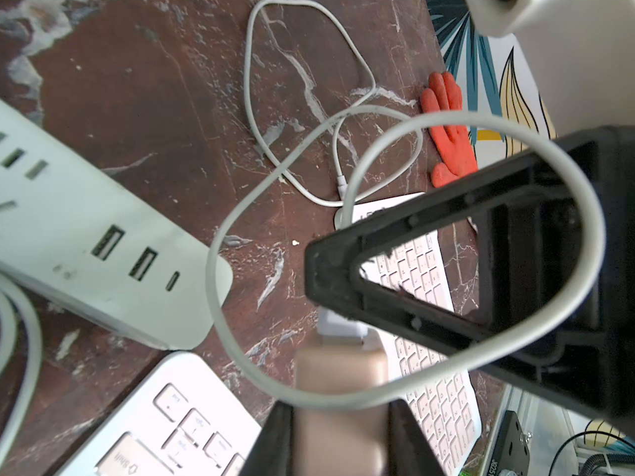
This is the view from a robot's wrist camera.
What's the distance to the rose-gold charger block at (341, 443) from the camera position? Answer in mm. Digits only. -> 78
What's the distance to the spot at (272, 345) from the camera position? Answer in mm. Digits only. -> 200
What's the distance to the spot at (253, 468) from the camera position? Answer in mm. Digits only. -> 71
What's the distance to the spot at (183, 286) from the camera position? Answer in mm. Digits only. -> 145
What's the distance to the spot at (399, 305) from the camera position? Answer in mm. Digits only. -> 89
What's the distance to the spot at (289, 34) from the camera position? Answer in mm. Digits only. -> 247
